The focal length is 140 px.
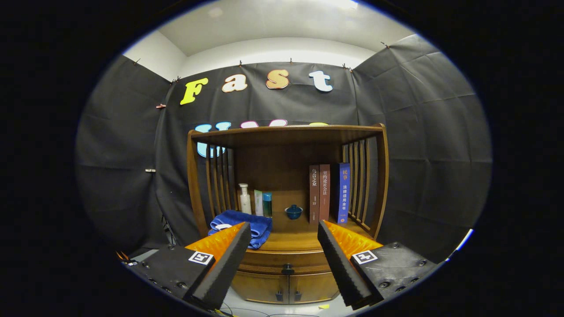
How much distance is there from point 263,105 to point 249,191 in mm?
837

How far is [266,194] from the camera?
1.837 feet

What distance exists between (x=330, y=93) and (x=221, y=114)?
1.01 m

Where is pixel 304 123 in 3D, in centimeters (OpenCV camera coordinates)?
(15.6, -37.6, 111.9)

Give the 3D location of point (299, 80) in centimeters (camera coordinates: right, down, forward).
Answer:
(14.0, -93.1, 116.5)

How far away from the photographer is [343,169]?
484 mm

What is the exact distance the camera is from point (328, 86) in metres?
1.18

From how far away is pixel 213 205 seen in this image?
0.44m

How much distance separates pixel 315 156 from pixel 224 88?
1.14 m

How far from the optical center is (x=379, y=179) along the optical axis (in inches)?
13.37

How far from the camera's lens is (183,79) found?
1015mm

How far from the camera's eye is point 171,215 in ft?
3.07

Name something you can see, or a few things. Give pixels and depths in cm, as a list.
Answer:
- brown wooden cabinet [286,185]: 67.4 cm
- countertop [294,240]: 39.9 cm
- folded blue towel [256,223]: 42.0 cm
- blue lidded cup [293,211]: 55.2 cm
- white bottle [245,199]: 56.5 cm
- small dark knob [287,267]: 30.5 cm

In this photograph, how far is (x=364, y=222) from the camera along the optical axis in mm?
418

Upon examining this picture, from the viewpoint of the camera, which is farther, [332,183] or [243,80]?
[243,80]

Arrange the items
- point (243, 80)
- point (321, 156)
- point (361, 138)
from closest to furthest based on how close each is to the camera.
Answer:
1. point (361, 138)
2. point (321, 156)
3. point (243, 80)

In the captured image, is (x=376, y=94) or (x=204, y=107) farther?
(x=204, y=107)

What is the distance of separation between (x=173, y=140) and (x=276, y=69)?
4.118ft
